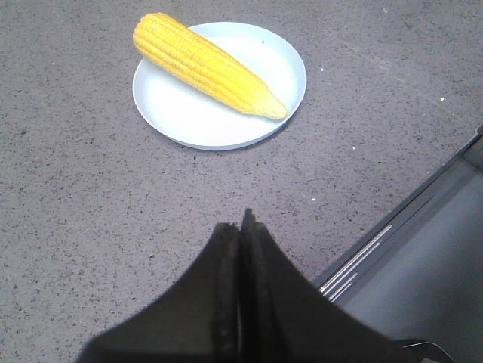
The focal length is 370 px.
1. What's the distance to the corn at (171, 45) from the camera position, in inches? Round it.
15 in
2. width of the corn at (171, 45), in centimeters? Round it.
5 cm
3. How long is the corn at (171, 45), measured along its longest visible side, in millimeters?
178 mm
